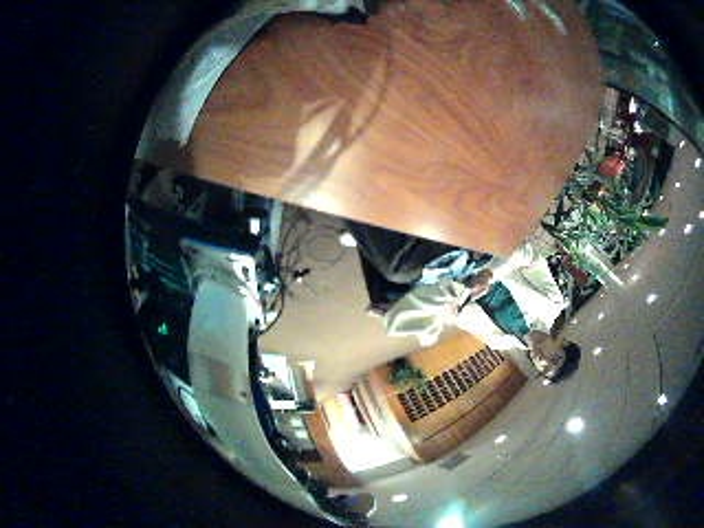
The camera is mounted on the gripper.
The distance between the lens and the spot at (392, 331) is 49 centimeters.
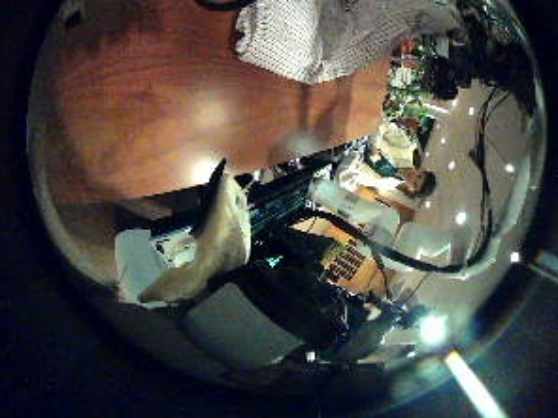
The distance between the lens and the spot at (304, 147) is 26 centimeters.
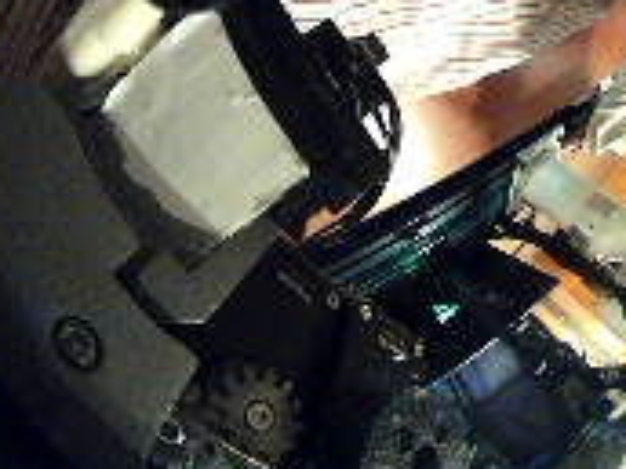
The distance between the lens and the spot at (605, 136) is 48 centimeters.
